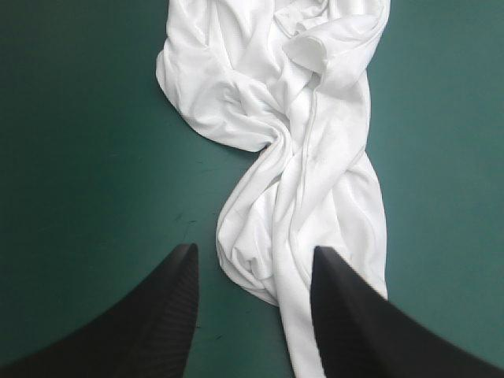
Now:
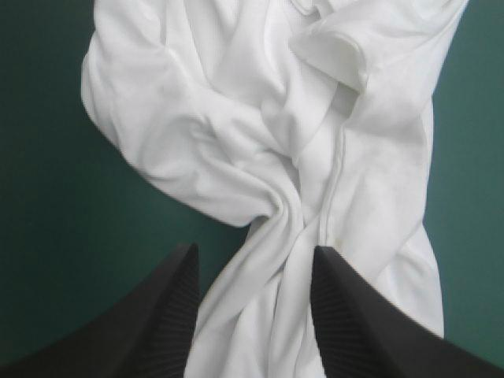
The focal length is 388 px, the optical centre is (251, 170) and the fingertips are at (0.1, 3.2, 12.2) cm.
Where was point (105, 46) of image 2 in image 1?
[173, 45]
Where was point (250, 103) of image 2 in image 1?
[259, 80]
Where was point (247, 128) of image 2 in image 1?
[258, 91]
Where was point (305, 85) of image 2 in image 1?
[292, 69]
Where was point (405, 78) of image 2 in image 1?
[349, 61]
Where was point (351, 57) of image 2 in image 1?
[318, 50]
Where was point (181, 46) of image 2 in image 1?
[217, 48]
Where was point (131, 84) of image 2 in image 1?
[189, 66]
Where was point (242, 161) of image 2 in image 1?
[254, 114]
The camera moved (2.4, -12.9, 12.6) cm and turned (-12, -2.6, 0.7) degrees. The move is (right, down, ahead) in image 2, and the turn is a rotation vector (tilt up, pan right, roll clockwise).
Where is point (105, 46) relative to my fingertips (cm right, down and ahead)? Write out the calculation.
In image 1: (173, 45)
Lens distortion: small
Corrected for the turn = (173, 45) rotated by (12, 2.6, -0.7) degrees = (182, -50)
Parallax in y = -50 − 46 = -96 px
Pixels from centre = -50 − 170 = -220 px
Depth = (focal length × move down − pixels from centre × move ahead) ÷ parallax = (388 × (-12.9) − (-220) × 12.6) ÷ (-96) = (-5005.2 − (-2772)) ÷ (-96) = -2233.2 ÷ (-96) = 23.3 cm
Right of the camera = (x − centre x) × depth ÷ focal length = (105 − 251) × 23.3 ÷ 388 = -8.8 cm
Down from the camera = (y − centre y) × depth ÷ focal length = (46 − 170) × 23.3 ÷ 388 = -7.4 cm
Offset = (right, down, depth) − fingertips = (-8.8, -7.4, 23.3) − (0.1, 3.2, 12.2) = (-8.9, -10.6, 11.1) cm
Between the fingers? no
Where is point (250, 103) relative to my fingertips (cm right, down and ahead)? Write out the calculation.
In image 1: (259, 80)
Lens distortion: small
Corrected for the turn = (259, 80) rotated by (12, 2.6, -0.7) degrees = (276, -12)
Parallax in y = -12 − 103 = -115 px
Pixels from centre = -12 − 170 = -182 px
Depth = (focal length × move down − pixels from centre × move ahead) ÷ parallax = (388 × (-12.9) − (-182) × 12.6) ÷ (-115) = (-5005.2 − (-2293.2)) ÷ (-115) = -2712 ÷ (-115) = 23.6 cm
Right of the camera = (x − centre x) × depth ÷ focal length = (250 − 251) × 23.6 ÷ 388 = -0.1 cm
Down from the camera = (y − centre y) × depth ÷ focal length = (103 − 170) × 23.6 ÷ 388 = -4.1 cm
Offset = (right, down, depth) − fingertips = (-0.1, -4.1, 23.6) − (0.1, 3.2, 12.2) = (-0.2, -7.3, 11.4) cm
Between the fingers? no
